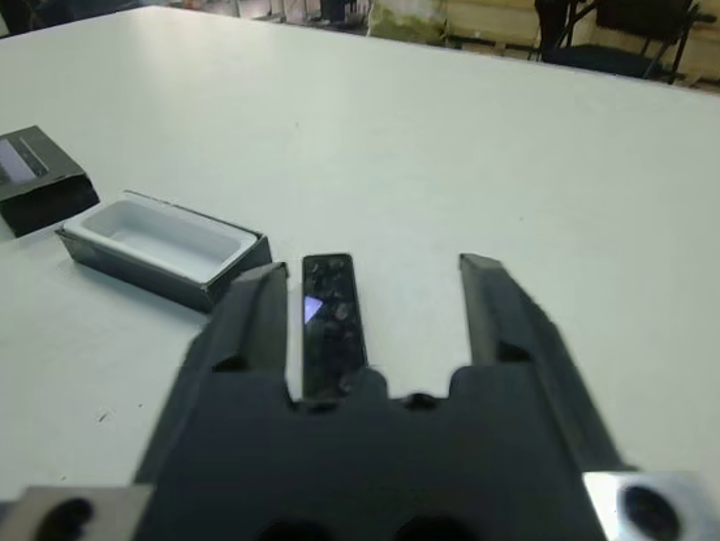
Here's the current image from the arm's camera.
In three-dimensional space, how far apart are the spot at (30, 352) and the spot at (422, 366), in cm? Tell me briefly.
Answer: Around 18.6 cm, point to point.
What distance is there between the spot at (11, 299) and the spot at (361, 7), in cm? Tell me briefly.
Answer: Roughly 392.6 cm.
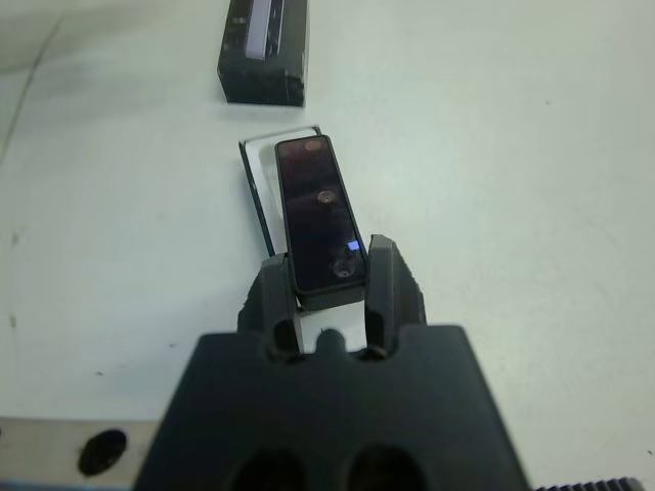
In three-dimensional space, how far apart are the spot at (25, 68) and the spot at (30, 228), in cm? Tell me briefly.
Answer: Around 14.4 cm, point to point.
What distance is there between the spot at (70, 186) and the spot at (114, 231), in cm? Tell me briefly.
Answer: Roughly 4.6 cm.
